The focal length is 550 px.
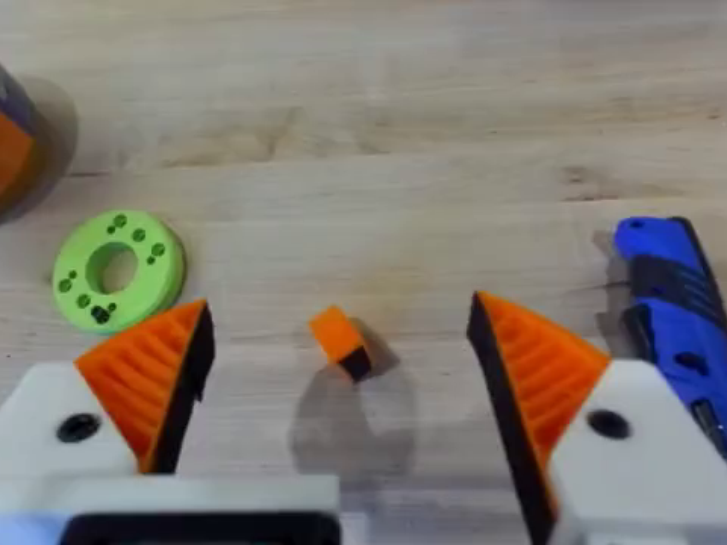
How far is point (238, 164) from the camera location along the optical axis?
410 millimetres

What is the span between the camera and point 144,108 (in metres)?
0.43

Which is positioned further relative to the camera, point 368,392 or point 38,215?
point 38,215

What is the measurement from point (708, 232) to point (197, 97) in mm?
375

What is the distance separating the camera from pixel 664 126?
0.39 meters

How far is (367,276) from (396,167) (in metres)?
0.08

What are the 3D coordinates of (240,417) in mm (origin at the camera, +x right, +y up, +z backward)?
(-80, -94, -357)

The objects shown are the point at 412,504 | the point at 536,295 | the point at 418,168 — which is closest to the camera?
the point at 412,504

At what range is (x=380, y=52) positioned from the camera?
428 mm

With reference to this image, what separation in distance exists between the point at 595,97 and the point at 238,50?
27.4cm

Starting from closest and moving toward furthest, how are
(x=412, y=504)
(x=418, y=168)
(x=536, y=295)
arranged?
1. (x=412, y=504)
2. (x=536, y=295)
3. (x=418, y=168)

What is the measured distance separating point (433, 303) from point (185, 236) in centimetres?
18.4

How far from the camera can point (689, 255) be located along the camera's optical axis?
33.0cm

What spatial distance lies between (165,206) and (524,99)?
0.28 m

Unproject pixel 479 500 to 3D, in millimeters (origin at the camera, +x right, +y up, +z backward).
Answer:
(68, -134, -333)

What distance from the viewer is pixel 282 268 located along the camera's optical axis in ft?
1.26

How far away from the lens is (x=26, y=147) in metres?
0.39

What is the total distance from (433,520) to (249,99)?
0.33 metres

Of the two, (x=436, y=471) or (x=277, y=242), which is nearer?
(x=436, y=471)

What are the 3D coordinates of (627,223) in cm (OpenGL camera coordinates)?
(16.0, 3.0, -34.4)

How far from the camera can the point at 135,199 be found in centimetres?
40.9

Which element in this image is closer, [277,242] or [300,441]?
[300,441]

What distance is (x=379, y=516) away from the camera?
13.15 inches
